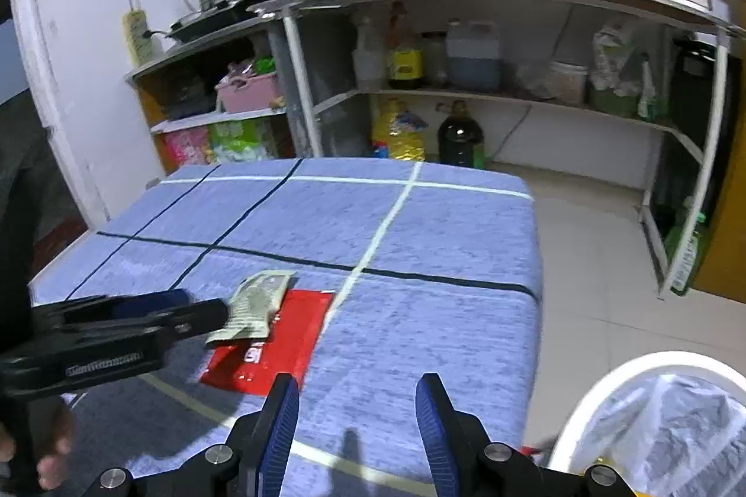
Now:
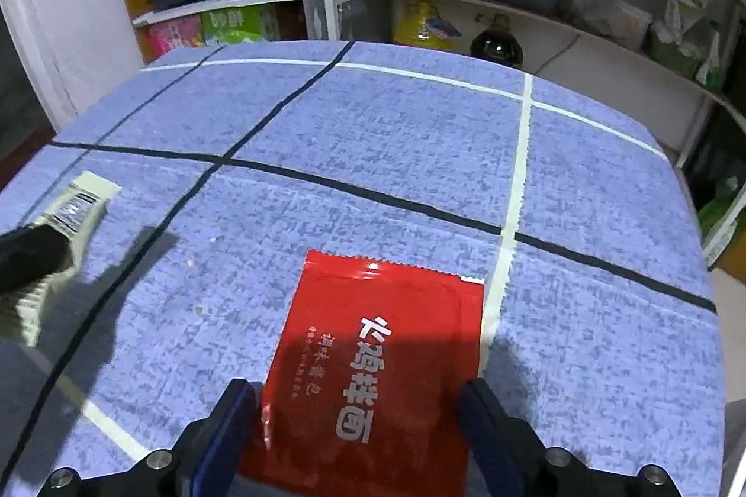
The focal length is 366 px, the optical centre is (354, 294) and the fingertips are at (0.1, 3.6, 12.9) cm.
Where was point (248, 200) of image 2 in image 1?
[223, 267]
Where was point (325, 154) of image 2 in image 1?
[268, 239]
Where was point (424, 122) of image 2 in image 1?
[329, 213]
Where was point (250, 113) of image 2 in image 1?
[230, 217]
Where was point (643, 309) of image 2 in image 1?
[445, 297]
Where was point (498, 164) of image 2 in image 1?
[367, 231]
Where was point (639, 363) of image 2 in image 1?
[432, 327]
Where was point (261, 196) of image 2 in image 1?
[230, 264]
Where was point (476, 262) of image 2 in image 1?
[333, 285]
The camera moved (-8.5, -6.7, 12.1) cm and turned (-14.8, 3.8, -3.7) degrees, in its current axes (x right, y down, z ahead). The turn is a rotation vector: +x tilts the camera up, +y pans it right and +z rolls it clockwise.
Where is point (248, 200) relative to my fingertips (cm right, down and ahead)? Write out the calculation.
Match in image 1: (223, 267)
Lens distortion: too large to triangulate
Depth ~ 18.0 cm
Right of the camera ~ -5.5 cm
Down from the camera ~ -4.9 cm
From the fingertips = (right, down, depth) - fingertips = (-5.5, -4.9, 18.0) - (0.1, 3.6, 12.9) = (-5.6, -8.5, 5.1) cm
Would closing now pinch that exact spot? no
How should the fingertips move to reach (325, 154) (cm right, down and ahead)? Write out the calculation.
Match in image 1: (268, 239)
Lens distortion: small
Without the rotation = (268, 239) rotated by (14.8, -3.8, 3.7) degrees = (241, 127)
Parallax in x = 241 - 325 = -84 px
Pixels from centre = 241 - 354 = -113 px
Depth = (focal length * move right - pixels from centre * move ahead) / parallax = (366 * (-8.5) - (-113) * 12.1) / (-84) = (-3111 - (-1367.3)) / (-84) = -1743.7 / (-84) = 20.8 cm
Right of the camera ~ -1.8 cm
Down from the camera ~ -8.4 cm
From the fingertips = (right, down, depth) - fingertips = (-1.8, -8.4, 20.8) - (0.1, 3.6, 12.9) = (-1.9, -12.0, 7.9) cm
Would closing now pinch that exact spot? no
